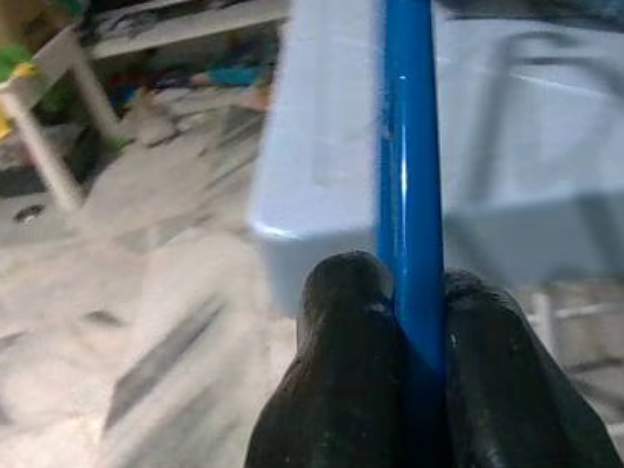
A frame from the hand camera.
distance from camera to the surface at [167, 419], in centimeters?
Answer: Somewhere near 113.7 centimeters.
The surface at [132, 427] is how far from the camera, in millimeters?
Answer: 1143 millimeters or so.
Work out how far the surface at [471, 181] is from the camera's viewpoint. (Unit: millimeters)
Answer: Depth: 233 millimeters.
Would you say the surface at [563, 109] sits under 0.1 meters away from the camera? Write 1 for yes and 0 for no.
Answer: 0
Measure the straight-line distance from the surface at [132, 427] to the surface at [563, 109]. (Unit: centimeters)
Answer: They're about 106.6 centimeters apart.
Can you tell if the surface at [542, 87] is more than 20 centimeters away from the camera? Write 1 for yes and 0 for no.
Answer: 1
